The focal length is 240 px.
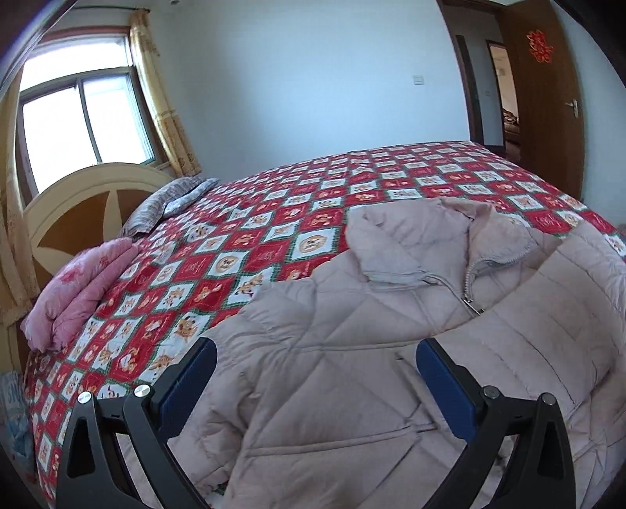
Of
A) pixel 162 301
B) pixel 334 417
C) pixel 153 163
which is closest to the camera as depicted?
pixel 334 417

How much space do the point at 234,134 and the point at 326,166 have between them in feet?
4.893

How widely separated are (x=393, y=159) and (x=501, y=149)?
3795mm

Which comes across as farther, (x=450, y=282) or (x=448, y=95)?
(x=448, y=95)

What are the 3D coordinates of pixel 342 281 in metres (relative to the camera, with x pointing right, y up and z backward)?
(0.032, -0.014, -0.288)

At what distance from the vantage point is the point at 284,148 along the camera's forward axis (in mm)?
2002

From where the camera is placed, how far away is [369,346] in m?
0.194

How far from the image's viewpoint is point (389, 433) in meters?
0.121

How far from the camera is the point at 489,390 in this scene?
0.058 m

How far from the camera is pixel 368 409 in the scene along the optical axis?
141 millimetres

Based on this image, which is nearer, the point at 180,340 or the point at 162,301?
the point at 180,340

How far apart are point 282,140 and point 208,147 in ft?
2.552

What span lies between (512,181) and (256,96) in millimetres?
2108

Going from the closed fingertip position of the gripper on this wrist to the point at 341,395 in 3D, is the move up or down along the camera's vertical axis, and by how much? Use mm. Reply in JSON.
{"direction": "down", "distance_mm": 55}

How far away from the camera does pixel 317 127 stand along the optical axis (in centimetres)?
186.0

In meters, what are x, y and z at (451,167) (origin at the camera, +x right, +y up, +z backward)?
(0.435, 0.328, -0.633)

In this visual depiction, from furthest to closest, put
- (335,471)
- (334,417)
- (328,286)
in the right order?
1. (328,286)
2. (334,417)
3. (335,471)

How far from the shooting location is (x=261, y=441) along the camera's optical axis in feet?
0.454

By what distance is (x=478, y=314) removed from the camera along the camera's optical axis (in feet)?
0.682

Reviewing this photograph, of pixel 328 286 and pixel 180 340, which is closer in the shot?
pixel 328 286

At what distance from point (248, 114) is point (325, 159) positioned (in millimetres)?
1286

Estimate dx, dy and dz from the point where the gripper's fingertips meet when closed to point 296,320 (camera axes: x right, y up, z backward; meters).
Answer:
(-0.019, -0.015, -0.108)

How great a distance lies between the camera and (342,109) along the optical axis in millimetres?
1738

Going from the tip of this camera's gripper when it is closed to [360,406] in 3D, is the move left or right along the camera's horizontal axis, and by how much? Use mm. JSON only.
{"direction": "right", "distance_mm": 31}

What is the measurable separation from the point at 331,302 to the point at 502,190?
0.549m

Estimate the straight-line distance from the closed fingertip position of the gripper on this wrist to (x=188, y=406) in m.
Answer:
0.078

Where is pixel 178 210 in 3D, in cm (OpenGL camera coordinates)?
(-70.6, 30.7, -107.4)
